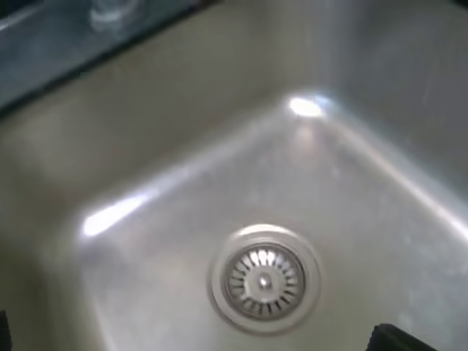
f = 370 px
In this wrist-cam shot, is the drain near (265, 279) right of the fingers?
Yes.
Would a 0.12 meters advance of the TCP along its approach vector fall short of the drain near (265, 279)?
Yes.
